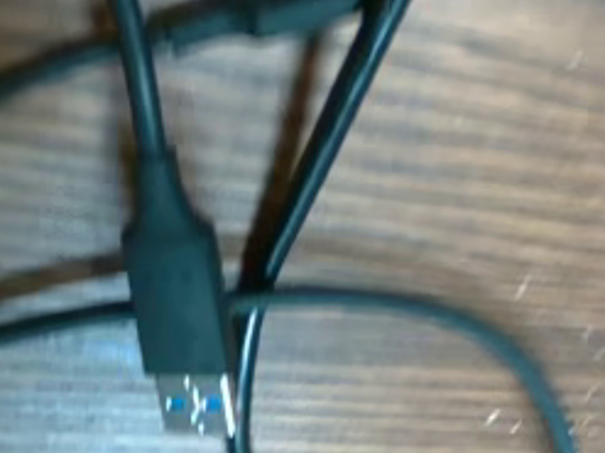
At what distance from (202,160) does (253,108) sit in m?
0.012

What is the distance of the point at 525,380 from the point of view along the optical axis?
16.6cm

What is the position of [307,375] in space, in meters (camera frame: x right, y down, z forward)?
(0.001, 0.028, 0.153)

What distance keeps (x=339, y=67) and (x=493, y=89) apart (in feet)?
0.090

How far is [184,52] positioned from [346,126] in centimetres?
2.7

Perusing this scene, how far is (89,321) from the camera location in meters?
0.133

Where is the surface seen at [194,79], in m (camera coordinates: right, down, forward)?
(-0.017, -0.023, 0.122)

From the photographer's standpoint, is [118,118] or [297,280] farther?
[297,280]

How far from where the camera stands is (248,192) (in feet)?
0.436

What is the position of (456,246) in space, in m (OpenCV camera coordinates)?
(0.027, 0.004, 0.149)

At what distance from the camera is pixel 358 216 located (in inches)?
5.54

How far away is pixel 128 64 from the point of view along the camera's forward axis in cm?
11.4

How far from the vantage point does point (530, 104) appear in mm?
140

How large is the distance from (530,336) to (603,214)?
0.090 feet

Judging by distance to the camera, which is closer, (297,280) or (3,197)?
(3,197)

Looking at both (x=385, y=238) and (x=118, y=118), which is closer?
(x=118, y=118)

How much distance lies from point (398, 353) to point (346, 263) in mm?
24

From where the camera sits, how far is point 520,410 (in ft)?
0.561

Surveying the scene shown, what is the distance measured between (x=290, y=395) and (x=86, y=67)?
0.243 feet

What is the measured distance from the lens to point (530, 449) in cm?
17.7

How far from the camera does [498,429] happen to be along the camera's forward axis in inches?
6.77
